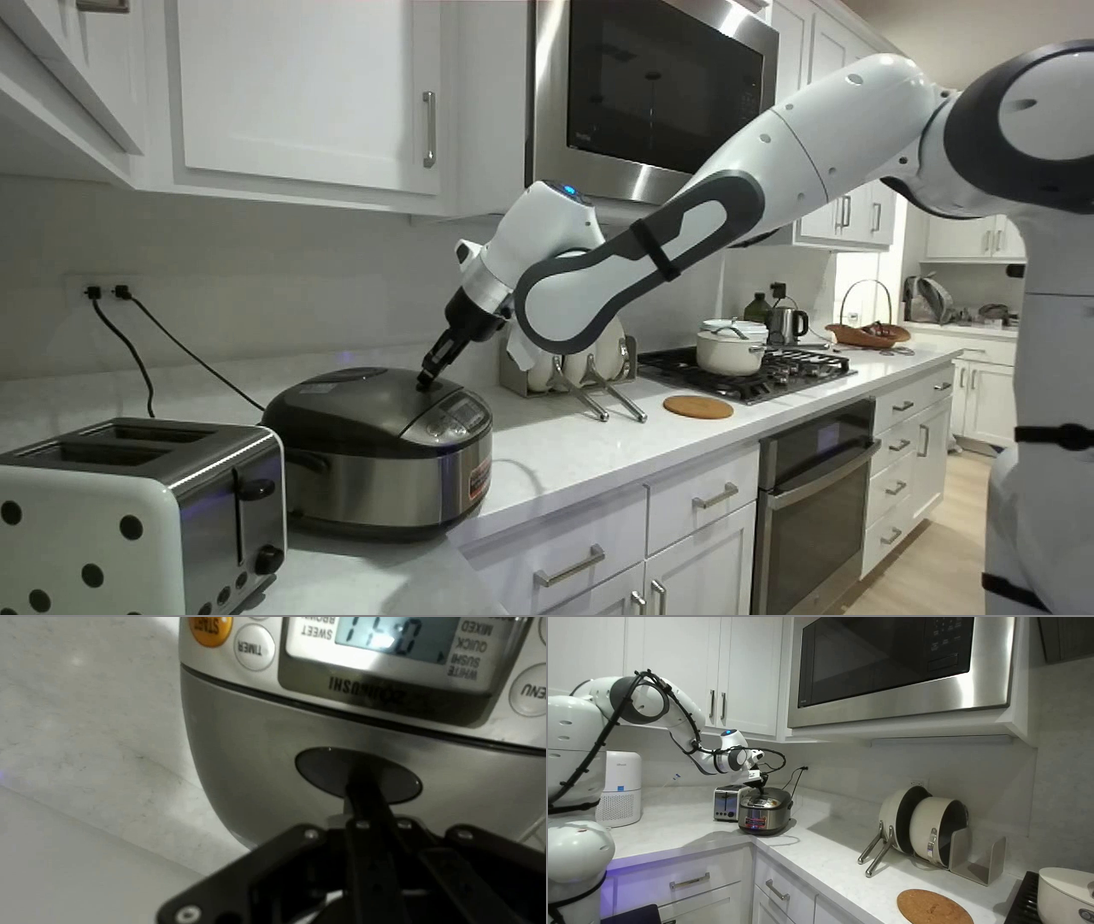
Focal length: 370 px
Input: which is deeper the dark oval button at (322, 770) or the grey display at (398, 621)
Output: The dark oval button
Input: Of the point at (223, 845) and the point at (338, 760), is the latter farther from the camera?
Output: No
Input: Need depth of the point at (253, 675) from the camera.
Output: 160 mm
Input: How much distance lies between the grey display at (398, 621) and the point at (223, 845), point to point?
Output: 693 mm
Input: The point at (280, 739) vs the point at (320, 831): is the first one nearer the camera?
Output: No
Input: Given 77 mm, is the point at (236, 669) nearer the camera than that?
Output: No
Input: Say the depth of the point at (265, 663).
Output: 155 mm
